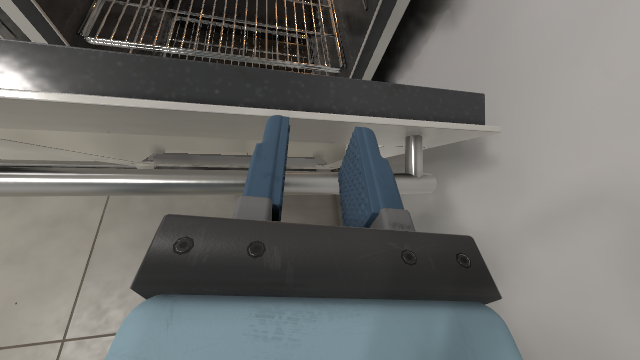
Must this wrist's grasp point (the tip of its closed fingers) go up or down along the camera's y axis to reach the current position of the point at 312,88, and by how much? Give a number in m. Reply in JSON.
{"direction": "up", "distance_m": 0.058}

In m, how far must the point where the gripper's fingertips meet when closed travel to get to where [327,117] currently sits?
0.07

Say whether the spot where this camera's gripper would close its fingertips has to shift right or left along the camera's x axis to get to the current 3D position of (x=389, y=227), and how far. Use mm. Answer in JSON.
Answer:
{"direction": "right", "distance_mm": 26}

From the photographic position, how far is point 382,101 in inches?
8.07

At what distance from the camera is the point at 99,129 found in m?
0.22

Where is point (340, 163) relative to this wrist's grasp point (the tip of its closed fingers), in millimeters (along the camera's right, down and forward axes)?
(52, -23, 440)

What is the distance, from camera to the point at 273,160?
91mm

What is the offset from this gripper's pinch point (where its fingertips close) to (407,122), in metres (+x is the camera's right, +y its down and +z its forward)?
(0.078, -0.033, 0.073)

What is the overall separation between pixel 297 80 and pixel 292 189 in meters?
0.09

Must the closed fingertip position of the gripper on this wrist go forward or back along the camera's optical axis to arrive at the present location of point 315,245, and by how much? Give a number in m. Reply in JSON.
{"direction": "back", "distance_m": 0.065}

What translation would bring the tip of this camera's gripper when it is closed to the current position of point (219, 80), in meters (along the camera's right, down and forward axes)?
(-0.073, -0.057, 0.044)

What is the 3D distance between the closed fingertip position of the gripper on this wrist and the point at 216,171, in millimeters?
112

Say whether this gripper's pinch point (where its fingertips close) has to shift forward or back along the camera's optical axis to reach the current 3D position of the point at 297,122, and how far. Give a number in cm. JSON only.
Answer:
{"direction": "forward", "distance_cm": 6.3}

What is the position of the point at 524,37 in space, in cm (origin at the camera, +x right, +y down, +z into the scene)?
(24.6, -17.2, 28.1)

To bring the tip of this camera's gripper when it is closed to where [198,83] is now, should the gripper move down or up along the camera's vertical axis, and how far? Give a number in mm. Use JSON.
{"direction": "up", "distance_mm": 53}

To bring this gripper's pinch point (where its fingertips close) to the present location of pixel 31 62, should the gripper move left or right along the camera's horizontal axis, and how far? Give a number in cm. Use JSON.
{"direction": "left", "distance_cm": 18.2}

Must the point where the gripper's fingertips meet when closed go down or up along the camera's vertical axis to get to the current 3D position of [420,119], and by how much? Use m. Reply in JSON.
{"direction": "up", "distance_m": 0.038}

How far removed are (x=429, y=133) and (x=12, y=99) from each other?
1.021ft

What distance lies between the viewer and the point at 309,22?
880mm
